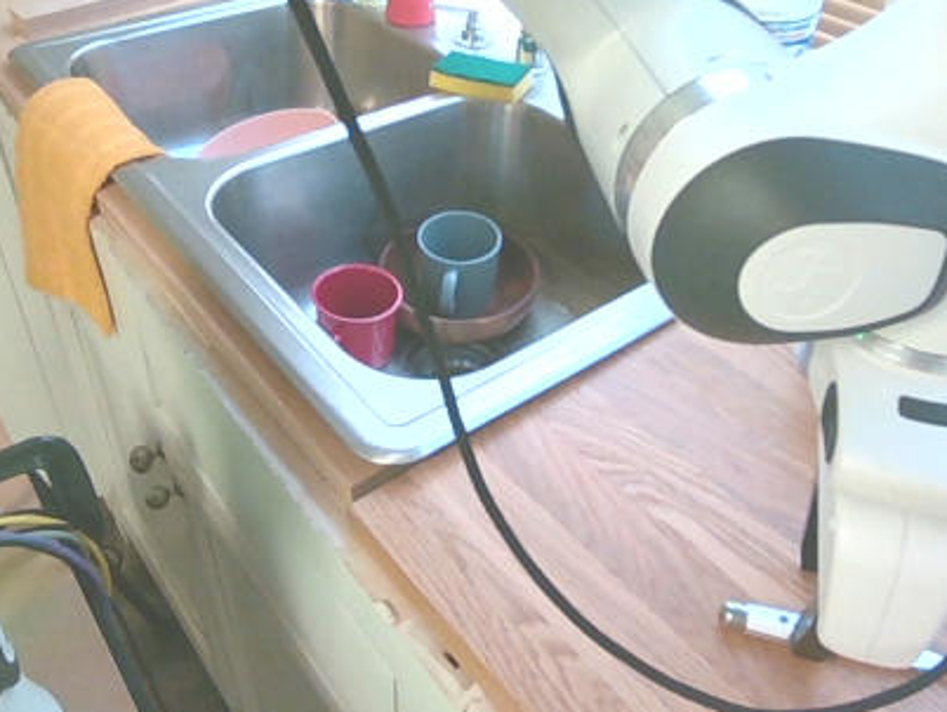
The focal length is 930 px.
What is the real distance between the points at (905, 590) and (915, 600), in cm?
0.5
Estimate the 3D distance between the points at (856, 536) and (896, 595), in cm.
2.7
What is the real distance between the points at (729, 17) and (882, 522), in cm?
20.4
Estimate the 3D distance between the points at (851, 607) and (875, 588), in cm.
1.3
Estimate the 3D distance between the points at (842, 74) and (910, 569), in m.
0.18
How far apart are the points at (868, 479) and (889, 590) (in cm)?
4.7
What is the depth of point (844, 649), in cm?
36.9
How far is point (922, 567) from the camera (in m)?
0.34
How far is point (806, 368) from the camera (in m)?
0.40
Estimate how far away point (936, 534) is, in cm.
34.3
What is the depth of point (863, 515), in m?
0.35
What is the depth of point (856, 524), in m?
0.35
